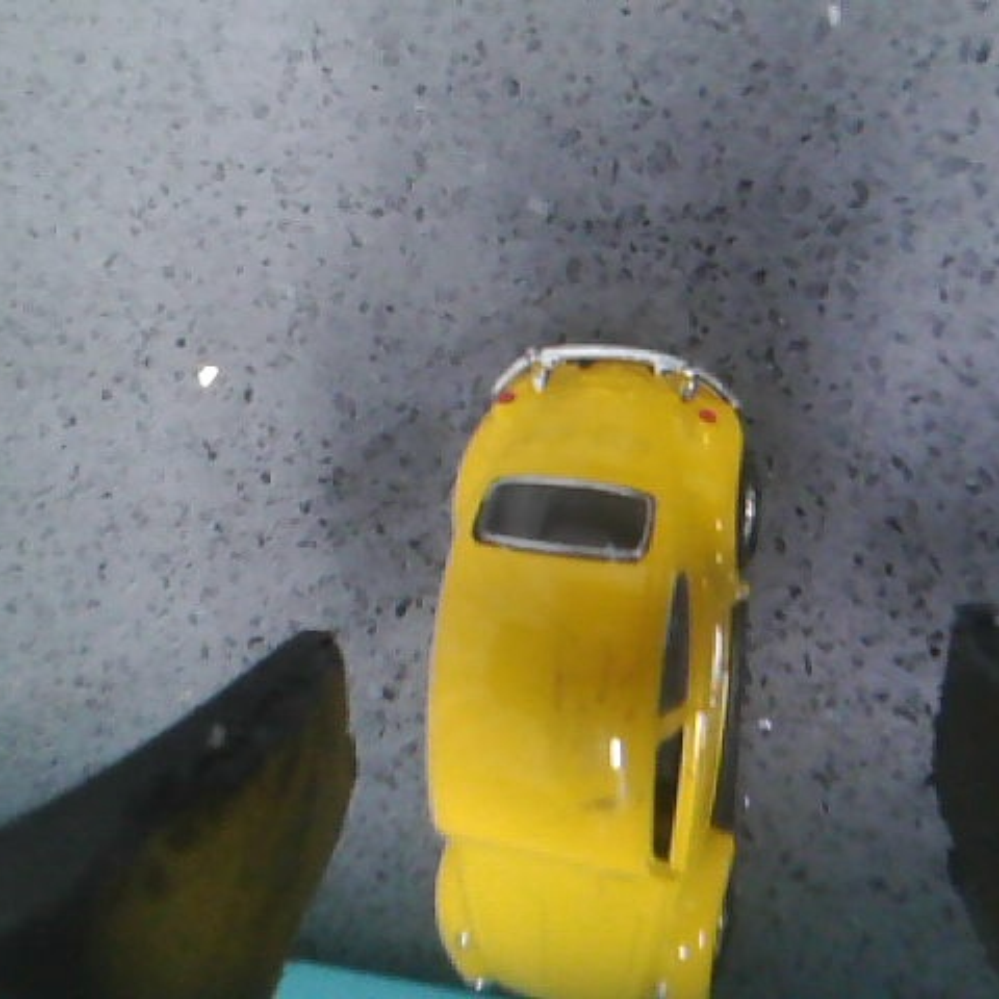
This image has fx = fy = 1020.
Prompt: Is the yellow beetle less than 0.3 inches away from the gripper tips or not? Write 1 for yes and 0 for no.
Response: 0

